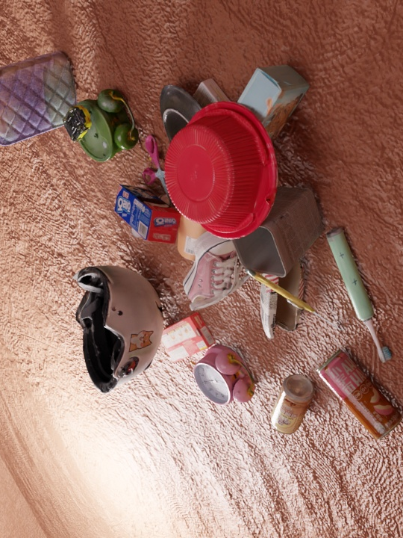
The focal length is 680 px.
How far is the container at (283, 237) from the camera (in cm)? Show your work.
Endpoints: (312, 191), (246, 268)
Physical size: about 14.9 cm
Size in the image = sqrt((312 - 246)^2 + (268 - 191)^2) = 101 px
Depth = focal length * physical size / size in the image = 680 * 14.9 / 101 = 100.3 cm
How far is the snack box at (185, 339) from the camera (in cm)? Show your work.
Endpoints: (164, 351), (207, 327)
Physical size: about 10.2 cm
Size in the image = sqrt((207 - 164)^2 + (351 - 327)^2) = 49 px
Depth = focal length * physical size / size in the image = 680 * 10.2 / 49 = 141.6 cm
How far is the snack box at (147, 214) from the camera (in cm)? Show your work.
Endpoints: (115, 198), (177, 233)
Physical size: about 12.6 cm
Size in the image = sqrt((177 - 115)^2 + (233 - 198)^2) = 71 px
Depth = focal length * physical size / size in the image = 680 * 12.6 / 71 = 120.7 cm
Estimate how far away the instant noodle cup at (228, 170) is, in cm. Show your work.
Endpoints: (222, 101), (222, 238)
Physical size: about 18.9 cm
Size in the image = 238 - 101 = 137 px
Depth = focal length * physical size / size in the image = 680 * 18.9 / 137 = 93.8 cm
